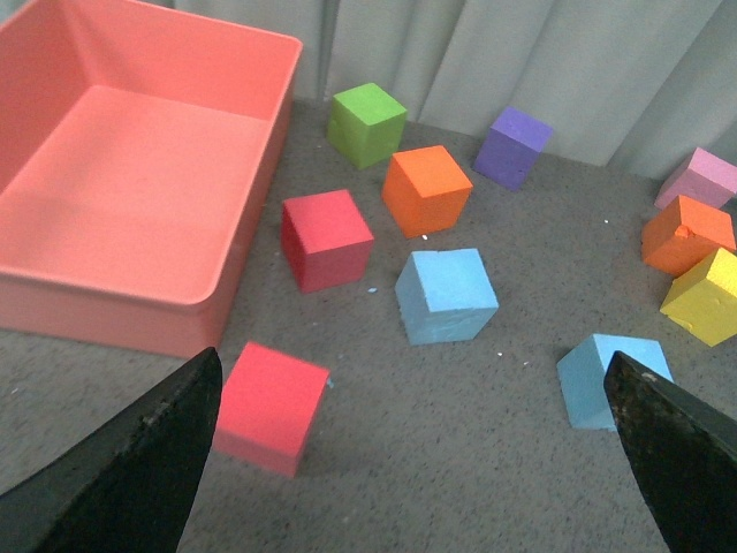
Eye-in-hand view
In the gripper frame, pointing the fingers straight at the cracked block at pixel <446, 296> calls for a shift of 2 inches to the right and 5 inches down.
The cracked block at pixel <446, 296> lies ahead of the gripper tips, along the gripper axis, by 9 inches.
